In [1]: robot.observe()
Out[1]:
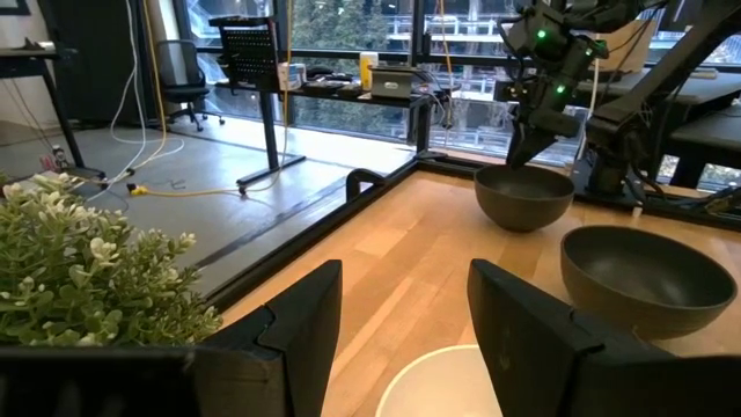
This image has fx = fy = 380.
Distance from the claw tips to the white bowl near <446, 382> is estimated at 19 cm.
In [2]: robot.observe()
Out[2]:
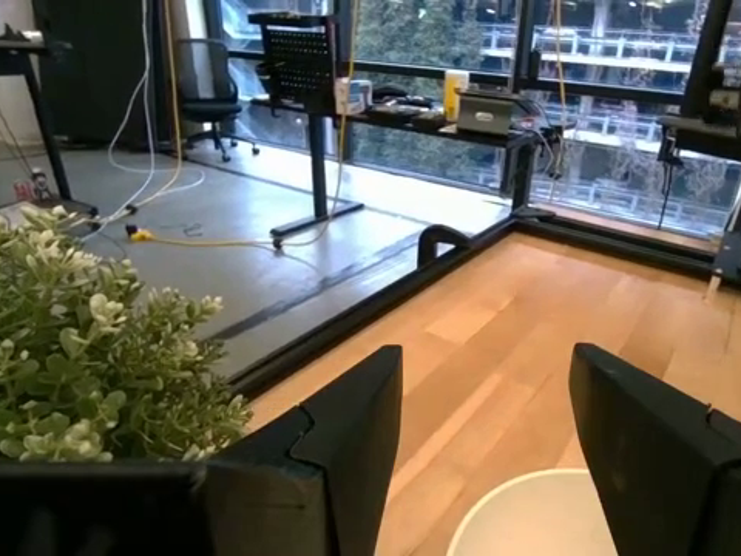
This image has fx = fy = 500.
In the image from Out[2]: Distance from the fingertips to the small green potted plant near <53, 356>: 16 cm.
